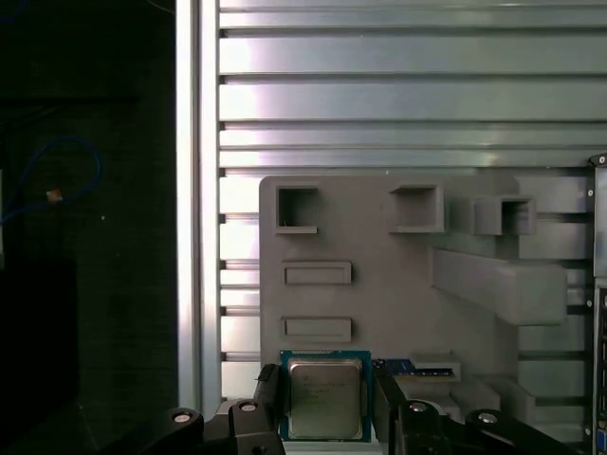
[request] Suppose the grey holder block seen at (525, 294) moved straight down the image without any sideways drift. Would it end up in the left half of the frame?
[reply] no
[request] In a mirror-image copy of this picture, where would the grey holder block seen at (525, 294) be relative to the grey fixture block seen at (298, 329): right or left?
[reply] left
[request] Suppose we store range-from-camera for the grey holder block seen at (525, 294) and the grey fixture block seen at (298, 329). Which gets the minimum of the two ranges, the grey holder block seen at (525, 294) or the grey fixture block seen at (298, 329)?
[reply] the grey holder block
